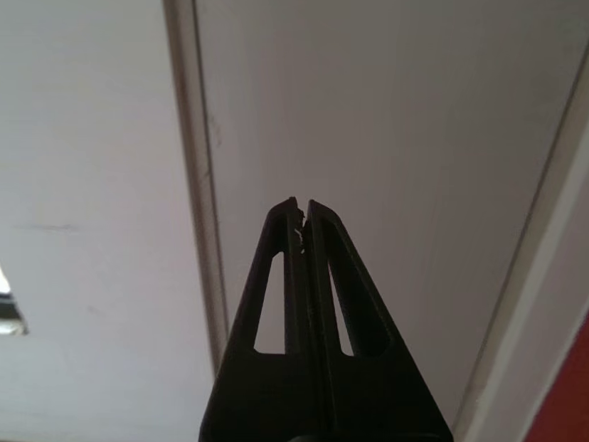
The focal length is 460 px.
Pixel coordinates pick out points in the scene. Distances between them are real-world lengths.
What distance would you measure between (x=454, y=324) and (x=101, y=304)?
0.67 metres

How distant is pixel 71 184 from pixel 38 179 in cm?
5.7

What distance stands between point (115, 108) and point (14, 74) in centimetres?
14.9

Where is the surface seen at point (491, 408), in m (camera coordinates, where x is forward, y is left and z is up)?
(0.944, -0.390, -0.372)

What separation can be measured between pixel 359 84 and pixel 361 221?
0.22 m

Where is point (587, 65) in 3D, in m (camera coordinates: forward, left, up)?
(0.632, -0.374, 0.200)

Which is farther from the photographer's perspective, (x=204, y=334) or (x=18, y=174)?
(x=204, y=334)

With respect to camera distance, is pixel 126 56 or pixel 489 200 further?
pixel 489 200

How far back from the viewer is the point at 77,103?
26.17 inches

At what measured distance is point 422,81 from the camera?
65.7 cm

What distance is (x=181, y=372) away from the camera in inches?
38.39

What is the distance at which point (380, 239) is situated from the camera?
0.80 metres

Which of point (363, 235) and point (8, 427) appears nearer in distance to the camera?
point (363, 235)

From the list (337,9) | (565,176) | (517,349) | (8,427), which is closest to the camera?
(337,9)

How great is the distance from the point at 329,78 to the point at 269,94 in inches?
3.44

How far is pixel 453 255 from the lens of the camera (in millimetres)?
802

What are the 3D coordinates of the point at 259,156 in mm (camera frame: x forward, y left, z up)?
(729, 57, 101)

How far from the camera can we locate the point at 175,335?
91.3 cm

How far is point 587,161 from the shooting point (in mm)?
663

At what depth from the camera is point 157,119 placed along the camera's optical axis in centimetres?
67.4

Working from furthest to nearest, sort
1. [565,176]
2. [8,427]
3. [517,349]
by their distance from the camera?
[8,427] → [517,349] → [565,176]

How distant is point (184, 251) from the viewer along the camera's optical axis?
0.80m

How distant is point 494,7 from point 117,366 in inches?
36.76
